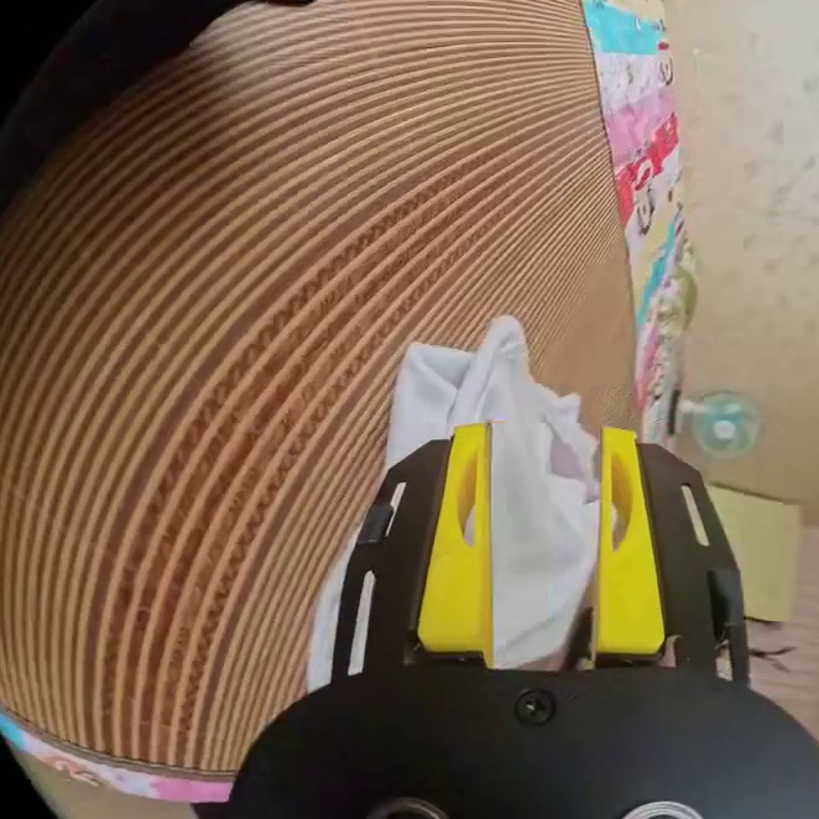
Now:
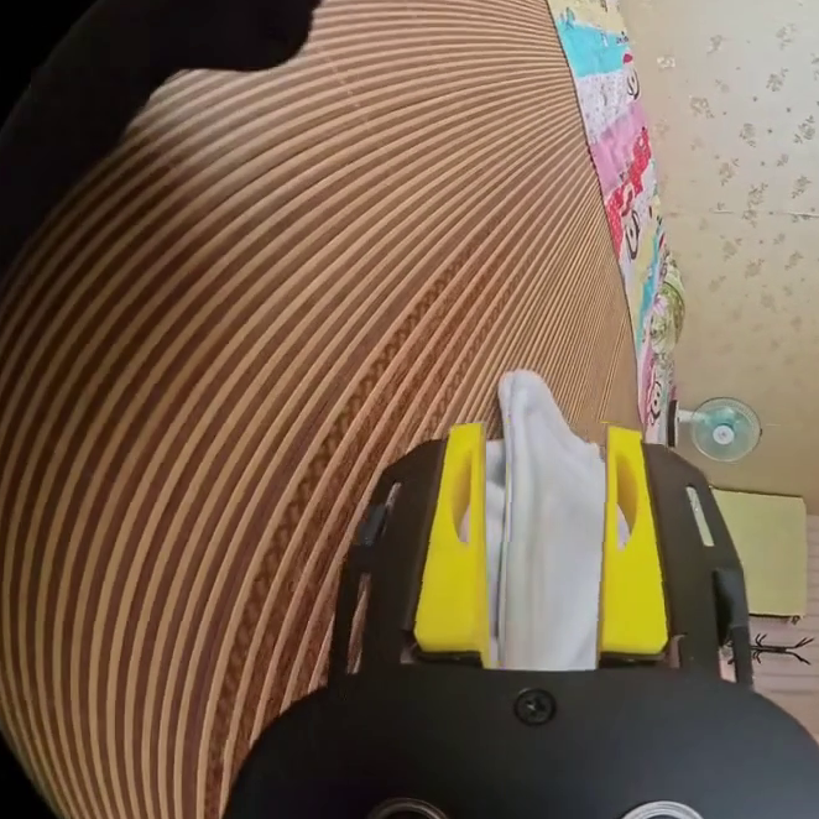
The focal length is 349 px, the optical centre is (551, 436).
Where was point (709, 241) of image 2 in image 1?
[729, 233]
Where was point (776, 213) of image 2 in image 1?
[798, 214]
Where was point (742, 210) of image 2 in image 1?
[765, 207]
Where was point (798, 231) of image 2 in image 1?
out of view
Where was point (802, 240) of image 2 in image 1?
out of view
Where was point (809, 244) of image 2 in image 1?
out of view
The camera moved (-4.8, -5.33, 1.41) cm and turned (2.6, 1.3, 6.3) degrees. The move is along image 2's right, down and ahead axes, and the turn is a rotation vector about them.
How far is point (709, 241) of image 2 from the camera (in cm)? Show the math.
Match in image 1: (729, 233)
Lens distortion: too large to triangulate
Depth by eye ~ 135.9 cm
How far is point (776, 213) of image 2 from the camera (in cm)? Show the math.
Match in image 1: (798, 214)
Lens distortion: too large to triangulate
Depth by eye ~ 112.7 cm
